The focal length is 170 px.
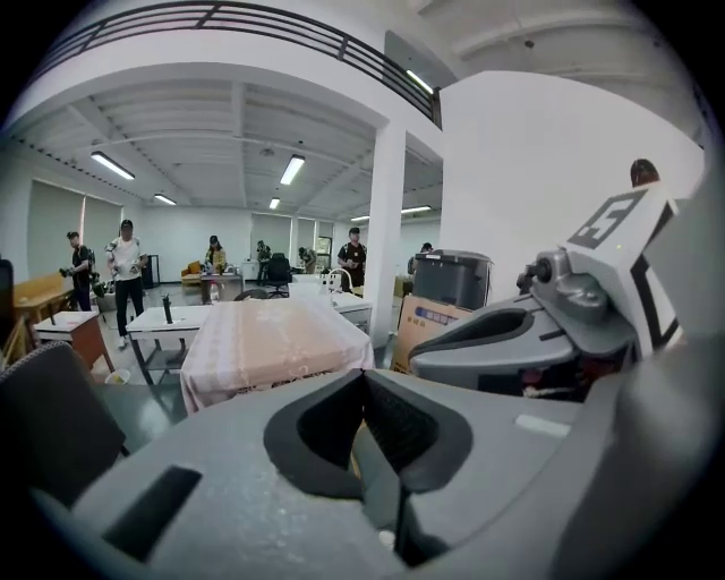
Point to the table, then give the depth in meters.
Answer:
[272, 340], 0.539 meters

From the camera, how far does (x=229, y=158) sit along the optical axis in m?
1.964

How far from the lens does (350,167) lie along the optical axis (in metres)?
2.613

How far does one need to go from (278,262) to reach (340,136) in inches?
119.44

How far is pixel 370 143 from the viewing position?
2028mm

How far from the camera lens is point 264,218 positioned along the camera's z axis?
14.931 feet

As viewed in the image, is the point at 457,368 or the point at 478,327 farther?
the point at 478,327

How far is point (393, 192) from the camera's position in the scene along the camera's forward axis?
1.461 metres

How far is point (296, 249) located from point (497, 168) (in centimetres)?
499.8

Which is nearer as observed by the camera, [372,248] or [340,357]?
[340,357]

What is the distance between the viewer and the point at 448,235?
191.4cm

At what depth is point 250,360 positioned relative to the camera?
0.415 m

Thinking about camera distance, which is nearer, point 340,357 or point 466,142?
point 340,357

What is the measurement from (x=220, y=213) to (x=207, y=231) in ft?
2.105

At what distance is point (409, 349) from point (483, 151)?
2265 mm

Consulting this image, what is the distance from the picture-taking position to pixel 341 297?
5.907 ft

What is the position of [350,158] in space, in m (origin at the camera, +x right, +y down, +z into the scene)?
(-0.202, -2.149, 2.457)

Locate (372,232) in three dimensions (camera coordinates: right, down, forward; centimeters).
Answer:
(9.1, -52.4, 161.4)
